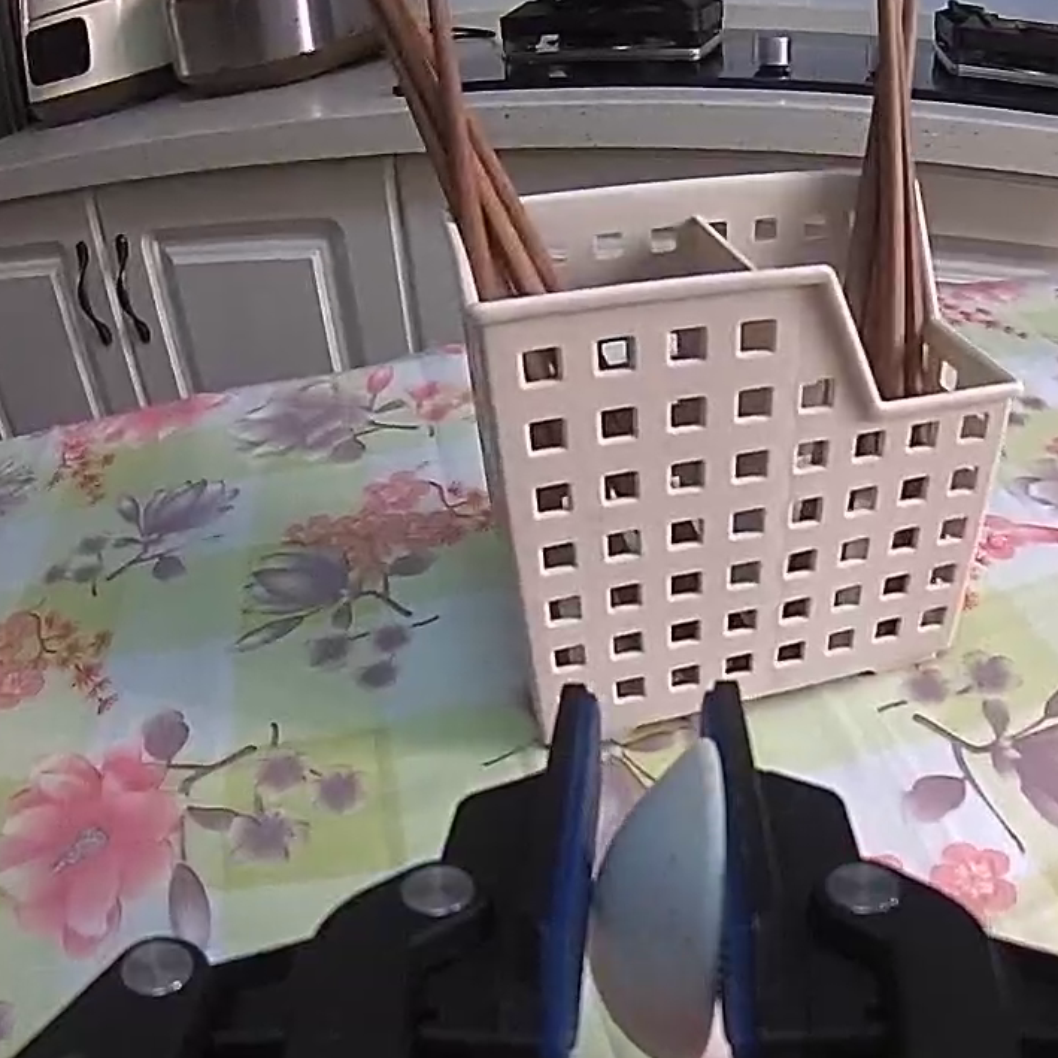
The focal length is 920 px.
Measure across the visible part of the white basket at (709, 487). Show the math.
Actual size ~ 16.2 cm
Edge pixels: (701, 177), (803, 685)
Size in the image = sqrt((803 - 701)**2 + (685 - 177)**2) = 518 px
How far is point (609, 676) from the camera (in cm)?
26.3
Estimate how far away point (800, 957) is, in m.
0.07
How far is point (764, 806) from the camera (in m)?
0.10
